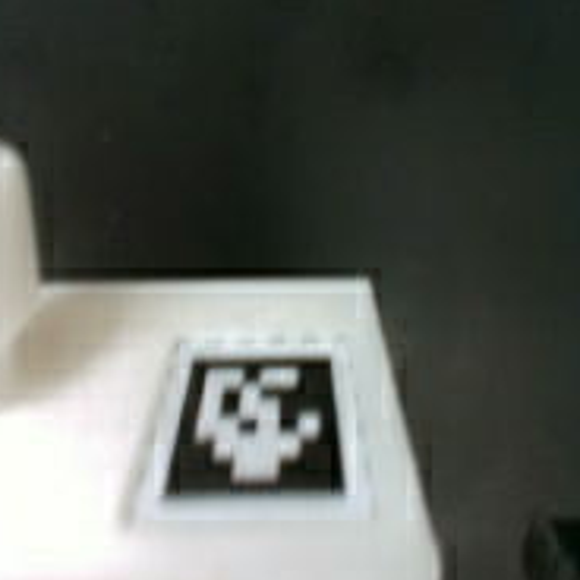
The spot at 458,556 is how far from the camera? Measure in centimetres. Roughly 16.2 cm from the viewpoint.
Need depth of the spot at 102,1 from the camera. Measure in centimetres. Maybe 12.2 cm.
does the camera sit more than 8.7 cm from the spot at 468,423 yes
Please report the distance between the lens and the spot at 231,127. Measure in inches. Estimated at 5.1 in.
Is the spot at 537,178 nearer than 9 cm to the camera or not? no
